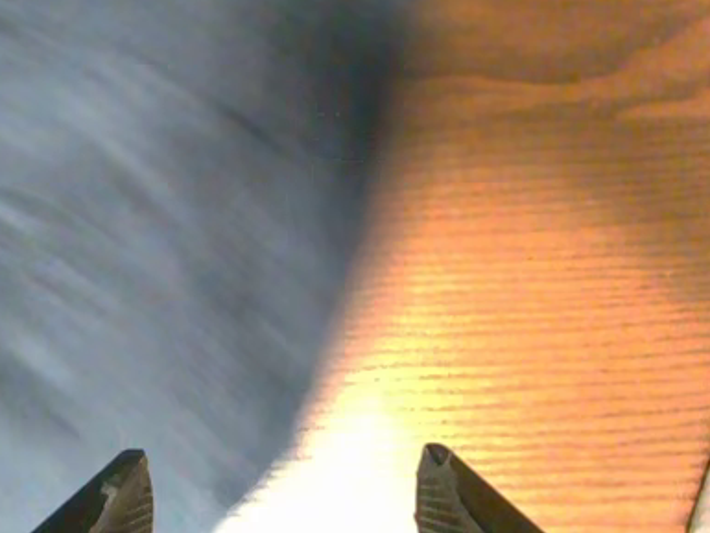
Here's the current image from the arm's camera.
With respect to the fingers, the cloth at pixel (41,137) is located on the left.
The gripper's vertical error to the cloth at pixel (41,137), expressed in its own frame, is 27 millimetres up.
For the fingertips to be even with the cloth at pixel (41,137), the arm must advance 146 millimetres.
